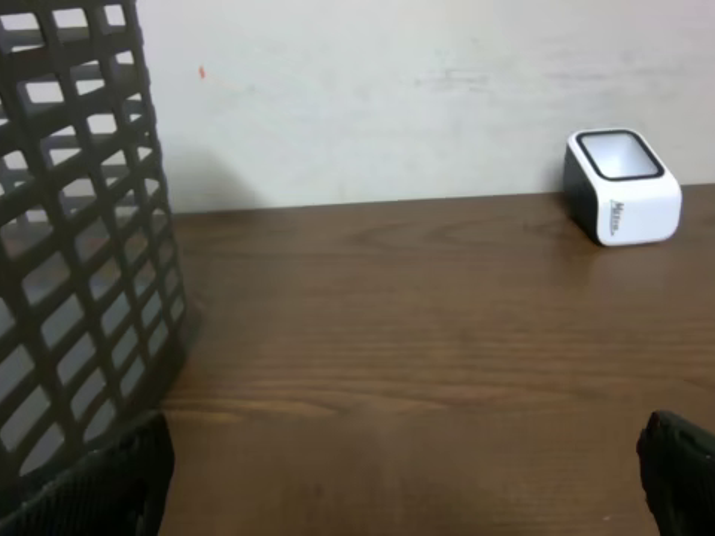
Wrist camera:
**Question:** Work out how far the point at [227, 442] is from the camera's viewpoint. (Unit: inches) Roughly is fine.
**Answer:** 12

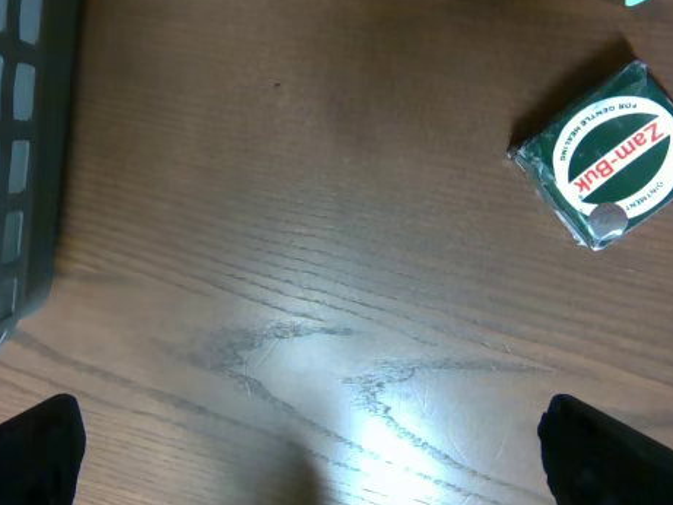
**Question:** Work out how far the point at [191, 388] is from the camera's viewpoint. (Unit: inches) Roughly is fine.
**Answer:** 12

